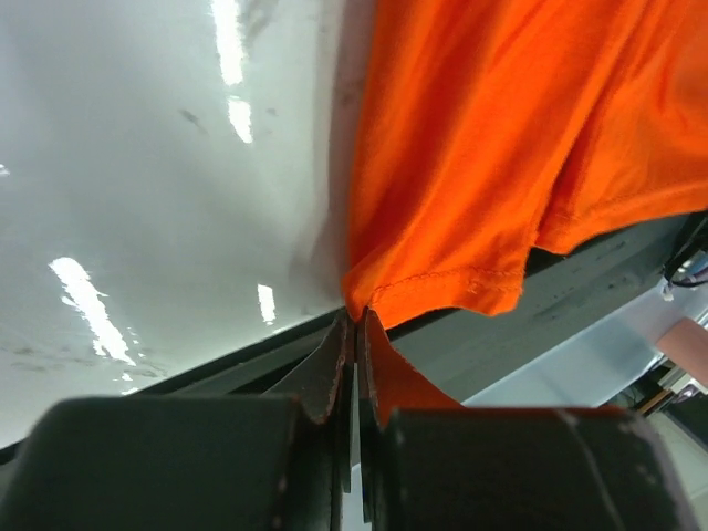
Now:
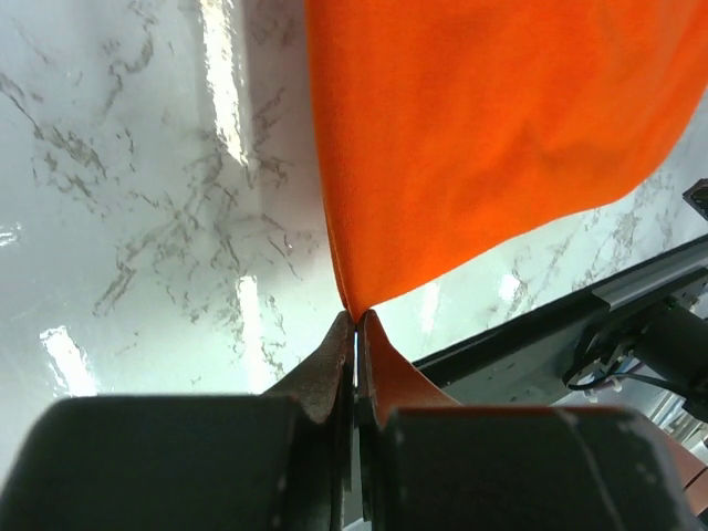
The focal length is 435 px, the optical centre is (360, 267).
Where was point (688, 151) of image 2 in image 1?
out of view
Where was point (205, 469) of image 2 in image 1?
on the gripper
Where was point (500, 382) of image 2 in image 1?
[606, 264]
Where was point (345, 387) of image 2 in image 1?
on the gripper
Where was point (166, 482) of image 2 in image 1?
on the gripper
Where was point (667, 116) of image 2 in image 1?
out of view
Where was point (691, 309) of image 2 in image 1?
out of view
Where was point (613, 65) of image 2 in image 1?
out of view
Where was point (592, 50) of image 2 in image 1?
out of view
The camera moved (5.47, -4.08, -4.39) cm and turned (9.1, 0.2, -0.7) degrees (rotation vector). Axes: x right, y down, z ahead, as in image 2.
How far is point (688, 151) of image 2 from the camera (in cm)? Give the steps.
In image 1: out of view, so can't triangulate
Estimated depth ≈ 27.9 cm
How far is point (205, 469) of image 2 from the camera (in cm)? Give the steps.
In image 1: it moves with the camera, so can't triangulate
Estimated depth ≈ 3.0 cm
